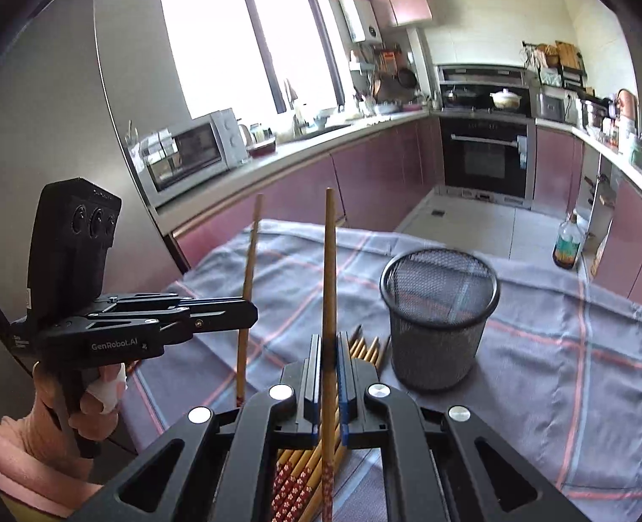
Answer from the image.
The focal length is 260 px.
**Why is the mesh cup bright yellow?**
The mesh cup is actually black or dark grey, not yellow.

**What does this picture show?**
A gripper holds a thin wooden stick above a table with a plaid cloth, a dark mesh cup and more sticks, in a kitchen with purple cabinets, while a hand holds another gripper device at the left.

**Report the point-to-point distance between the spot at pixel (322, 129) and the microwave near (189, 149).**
1062 millimetres.

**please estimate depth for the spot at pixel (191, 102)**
1109 millimetres.

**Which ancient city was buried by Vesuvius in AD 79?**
Pompeii was buried by the eruption, along with nearby towns such as Herculaneum.

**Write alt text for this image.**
Black grippers handle patterned wooden sticks beside a mesh cup on a checked tablecloth in a kitchen.

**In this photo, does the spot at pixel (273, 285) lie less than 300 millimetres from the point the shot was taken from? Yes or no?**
No.

